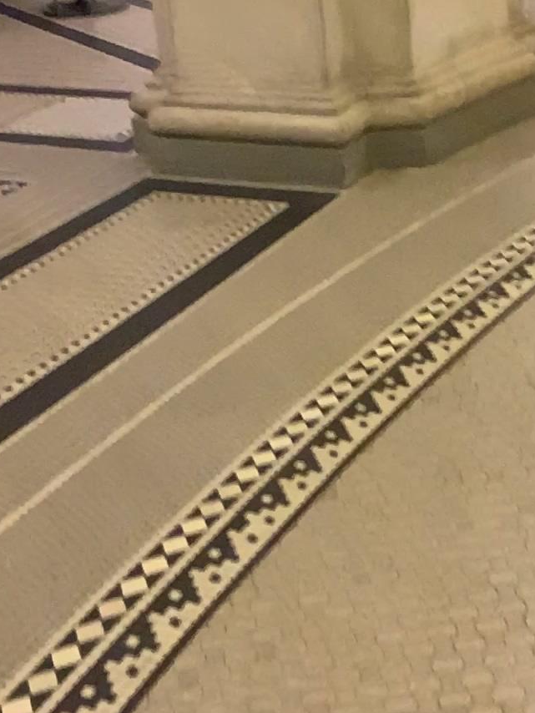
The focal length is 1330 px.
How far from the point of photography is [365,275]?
10.8ft

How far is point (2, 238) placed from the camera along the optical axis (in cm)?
382

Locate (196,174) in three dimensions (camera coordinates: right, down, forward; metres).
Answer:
(-0.22, -0.56, 4.12)

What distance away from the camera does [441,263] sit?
3310 millimetres

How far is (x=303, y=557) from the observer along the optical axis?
7.49 feet

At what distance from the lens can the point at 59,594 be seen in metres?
2.26

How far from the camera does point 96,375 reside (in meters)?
2.98

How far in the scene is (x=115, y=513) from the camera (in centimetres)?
247

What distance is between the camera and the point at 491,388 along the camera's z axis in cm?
273

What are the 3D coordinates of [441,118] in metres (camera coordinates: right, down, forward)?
(0.56, -0.77, 4.24)

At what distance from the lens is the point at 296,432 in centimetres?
266
